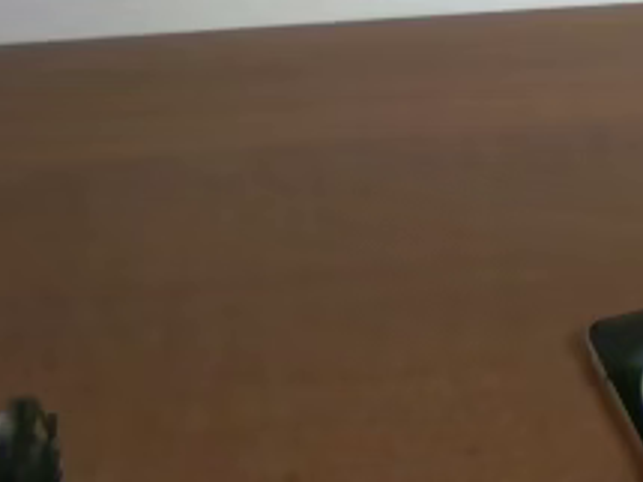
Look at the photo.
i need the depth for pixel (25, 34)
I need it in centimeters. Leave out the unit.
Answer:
64.0
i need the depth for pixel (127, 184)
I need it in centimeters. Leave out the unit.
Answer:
48.3
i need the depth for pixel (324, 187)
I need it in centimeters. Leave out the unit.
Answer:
46.0
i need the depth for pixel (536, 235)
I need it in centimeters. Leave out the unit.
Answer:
41.1
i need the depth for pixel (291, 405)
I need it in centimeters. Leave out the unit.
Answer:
35.0
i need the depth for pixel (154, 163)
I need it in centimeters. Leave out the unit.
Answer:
49.7
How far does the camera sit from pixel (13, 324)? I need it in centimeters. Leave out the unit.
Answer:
40.7
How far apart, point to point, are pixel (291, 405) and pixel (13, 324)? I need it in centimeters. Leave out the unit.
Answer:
12.3
